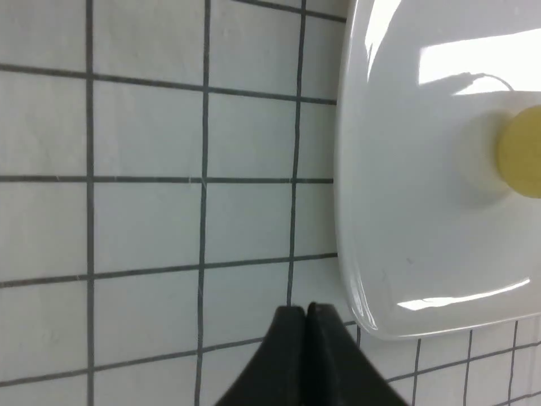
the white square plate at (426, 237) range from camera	32.4 centimeters
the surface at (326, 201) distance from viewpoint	28.7 centimeters
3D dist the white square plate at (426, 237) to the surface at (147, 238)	17.9 centimeters
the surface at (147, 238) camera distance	23.9 centimeters
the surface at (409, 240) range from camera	31.6 centimeters
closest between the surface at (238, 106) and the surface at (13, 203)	the surface at (13, 203)
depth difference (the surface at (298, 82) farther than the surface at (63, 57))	5.6 centimeters
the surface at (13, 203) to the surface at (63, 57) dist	6.3 centimeters
